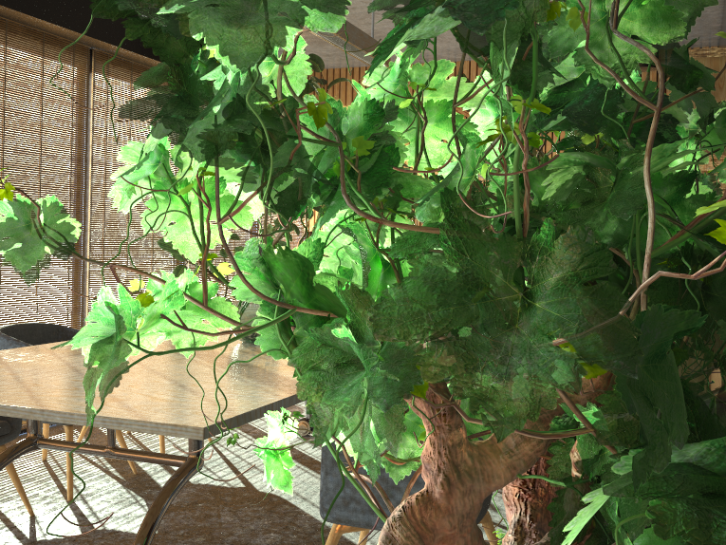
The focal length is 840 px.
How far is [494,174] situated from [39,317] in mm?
6599

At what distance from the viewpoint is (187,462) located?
11.1 feet

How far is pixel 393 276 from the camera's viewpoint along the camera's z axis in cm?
73

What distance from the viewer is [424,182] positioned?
722 mm

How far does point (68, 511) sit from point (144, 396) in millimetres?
1987

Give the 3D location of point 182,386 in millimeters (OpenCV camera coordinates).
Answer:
(-697, 441, 3281)

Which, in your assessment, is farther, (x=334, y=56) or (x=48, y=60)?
(x=334, y=56)

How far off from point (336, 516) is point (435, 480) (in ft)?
8.97

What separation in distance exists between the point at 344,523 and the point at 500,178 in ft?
8.86

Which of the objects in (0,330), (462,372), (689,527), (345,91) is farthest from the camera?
(345,91)

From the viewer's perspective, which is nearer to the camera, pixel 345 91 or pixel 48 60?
pixel 48 60

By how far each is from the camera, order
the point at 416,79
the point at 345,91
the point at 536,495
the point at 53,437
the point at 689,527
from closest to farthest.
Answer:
the point at 689,527, the point at 536,495, the point at 416,79, the point at 53,437, the point at 345,91

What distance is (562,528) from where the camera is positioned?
54cm

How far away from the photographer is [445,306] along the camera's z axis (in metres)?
0.38

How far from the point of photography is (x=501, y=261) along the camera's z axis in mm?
387

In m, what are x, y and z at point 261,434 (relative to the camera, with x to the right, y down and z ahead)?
(-0.79, 1.25, 6.59)

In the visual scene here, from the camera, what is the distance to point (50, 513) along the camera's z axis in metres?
4.63

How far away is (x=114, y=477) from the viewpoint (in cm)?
534

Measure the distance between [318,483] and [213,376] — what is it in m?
1.98

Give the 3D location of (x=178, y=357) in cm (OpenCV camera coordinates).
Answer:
(-89, 41, 409)

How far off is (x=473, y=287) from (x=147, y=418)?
247 cm

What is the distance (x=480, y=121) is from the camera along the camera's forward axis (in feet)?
3.33
